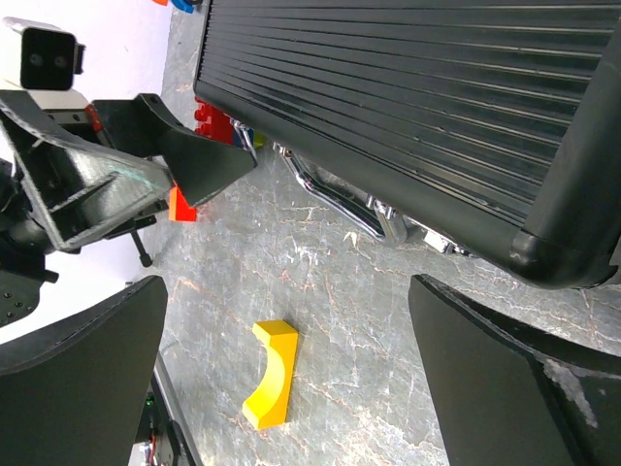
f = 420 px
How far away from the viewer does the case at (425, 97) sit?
135 mm
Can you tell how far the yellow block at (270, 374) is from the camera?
320 mm
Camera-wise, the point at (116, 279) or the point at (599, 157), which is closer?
the point at (599, 157)
